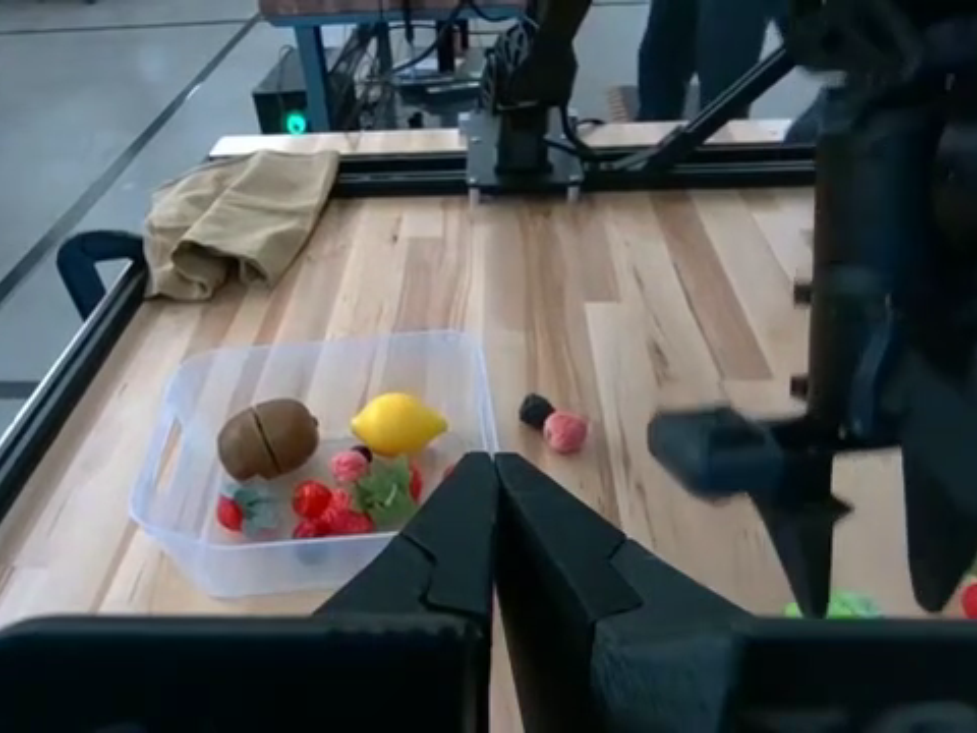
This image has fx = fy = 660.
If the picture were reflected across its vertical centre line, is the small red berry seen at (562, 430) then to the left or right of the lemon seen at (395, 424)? Left.
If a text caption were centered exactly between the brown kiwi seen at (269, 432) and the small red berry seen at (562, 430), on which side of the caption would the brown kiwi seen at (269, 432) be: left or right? Left.
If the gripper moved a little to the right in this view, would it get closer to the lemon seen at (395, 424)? No.
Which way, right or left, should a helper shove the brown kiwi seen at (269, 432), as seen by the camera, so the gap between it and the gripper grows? Left.
